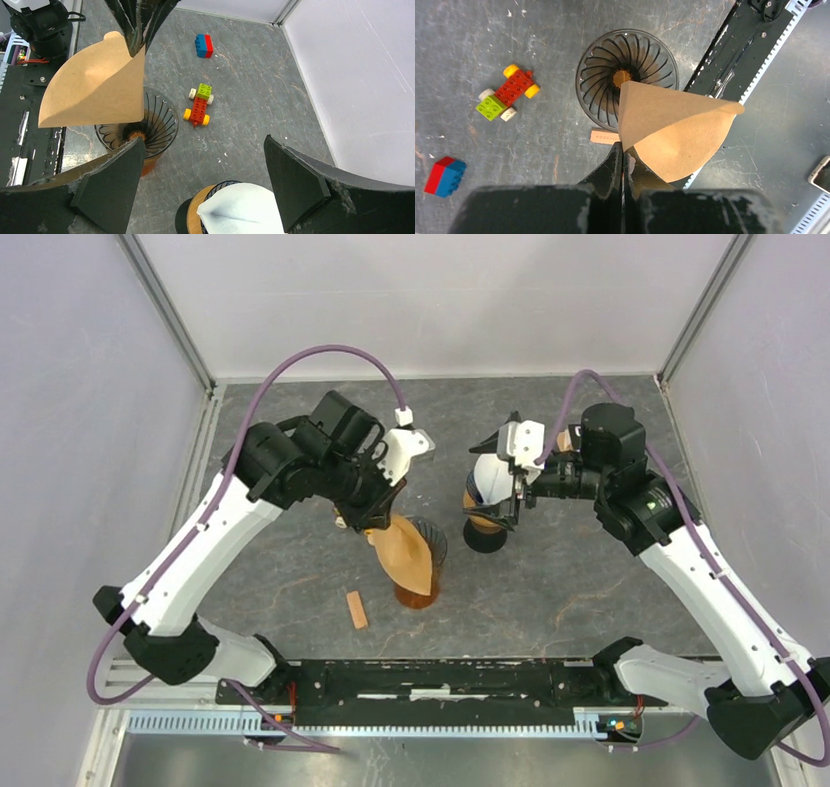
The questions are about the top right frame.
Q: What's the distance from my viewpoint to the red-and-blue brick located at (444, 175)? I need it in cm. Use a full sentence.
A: Looking through the camera, the red-and-blue brick located at (444, 175) is about 39cm away.
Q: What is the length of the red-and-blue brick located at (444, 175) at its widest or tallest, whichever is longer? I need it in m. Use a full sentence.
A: Tip to tip, the red-and-blue brick located at (444, 175) measures about 0.07m.
